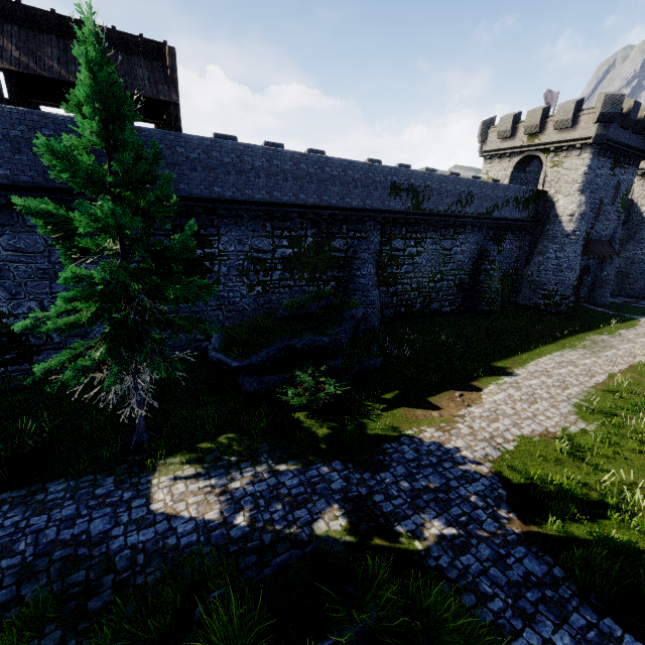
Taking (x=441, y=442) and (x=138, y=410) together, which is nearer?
(x=138, y=410)

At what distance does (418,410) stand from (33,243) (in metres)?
17.0

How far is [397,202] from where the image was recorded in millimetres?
20875

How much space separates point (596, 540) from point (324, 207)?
17204 mm

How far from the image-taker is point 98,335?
47.9ft

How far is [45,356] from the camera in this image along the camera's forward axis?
1438 centimetres

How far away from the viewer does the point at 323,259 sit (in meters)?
20.0

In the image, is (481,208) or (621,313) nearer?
(481,208)

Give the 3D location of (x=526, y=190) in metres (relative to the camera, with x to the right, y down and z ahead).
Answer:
(17.27, -11.13, 27.30)

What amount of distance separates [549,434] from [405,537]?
767 centimetres

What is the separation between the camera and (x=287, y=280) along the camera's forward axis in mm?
19219

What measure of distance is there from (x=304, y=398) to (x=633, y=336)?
25.7 metres

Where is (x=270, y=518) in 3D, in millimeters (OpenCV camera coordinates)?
(-1277, 4825, 7938)

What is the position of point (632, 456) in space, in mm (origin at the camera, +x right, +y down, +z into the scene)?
(10255, 4419, 10672)

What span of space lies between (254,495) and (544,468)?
9089 millimetres

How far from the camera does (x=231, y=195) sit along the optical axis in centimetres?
1573

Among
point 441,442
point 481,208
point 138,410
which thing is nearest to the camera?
point 138,410

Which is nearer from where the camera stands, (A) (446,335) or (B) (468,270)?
(A) (446,335)

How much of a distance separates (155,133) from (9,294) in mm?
8907

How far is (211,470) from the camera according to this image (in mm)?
9336

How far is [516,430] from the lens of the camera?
11945mm

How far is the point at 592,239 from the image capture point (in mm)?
29938

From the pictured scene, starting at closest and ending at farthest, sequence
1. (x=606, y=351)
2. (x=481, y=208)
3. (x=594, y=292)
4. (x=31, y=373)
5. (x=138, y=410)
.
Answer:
1. (x=138, y=410)
2. (x=31, y=373)
3. (x=606, y=351)
4. (x=481, y=208)
5. (x=594, y=292)
